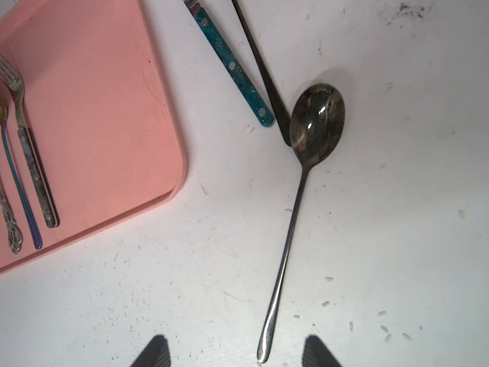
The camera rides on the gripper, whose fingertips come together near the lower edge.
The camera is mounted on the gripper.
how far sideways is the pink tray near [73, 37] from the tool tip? 18.1 centimetres left
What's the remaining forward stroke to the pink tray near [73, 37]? 27.1 centimetres
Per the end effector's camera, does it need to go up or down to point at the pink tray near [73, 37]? up
